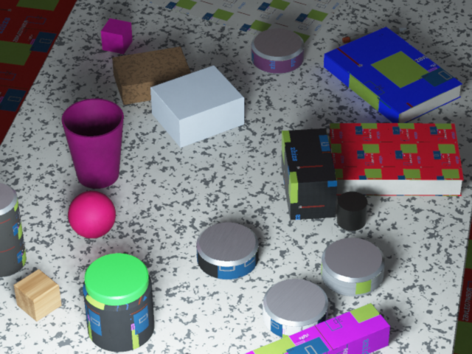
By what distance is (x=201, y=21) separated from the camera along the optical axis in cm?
236.0

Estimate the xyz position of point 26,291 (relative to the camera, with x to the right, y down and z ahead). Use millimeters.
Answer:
(-273, 150, 1835)

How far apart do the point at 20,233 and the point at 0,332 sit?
0.138 meters

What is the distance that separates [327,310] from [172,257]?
24.3 centimetres

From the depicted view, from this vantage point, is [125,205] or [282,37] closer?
[125,205]

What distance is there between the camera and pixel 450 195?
203.0 centimetres

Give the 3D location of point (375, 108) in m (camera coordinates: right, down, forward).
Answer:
(0.217, -0.107, 2.178)

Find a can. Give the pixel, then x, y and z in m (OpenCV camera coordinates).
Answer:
[227, 251], at (-0.011, 0.100, 1.899)

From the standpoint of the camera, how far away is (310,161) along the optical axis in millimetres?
1981

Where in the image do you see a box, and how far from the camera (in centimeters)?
(147, 72), 219.4 centimeters

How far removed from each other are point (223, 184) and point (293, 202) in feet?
0.425

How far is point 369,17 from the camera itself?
2364 mm

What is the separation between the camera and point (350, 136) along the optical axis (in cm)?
208.3

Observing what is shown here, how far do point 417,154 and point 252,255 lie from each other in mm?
319

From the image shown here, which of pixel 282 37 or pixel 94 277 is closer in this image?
pixel 94 277

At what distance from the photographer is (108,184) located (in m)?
2.048

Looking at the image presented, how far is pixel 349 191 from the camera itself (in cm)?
202.9

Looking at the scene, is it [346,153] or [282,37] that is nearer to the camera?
[346,153]

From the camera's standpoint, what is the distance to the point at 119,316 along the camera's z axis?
1.759m
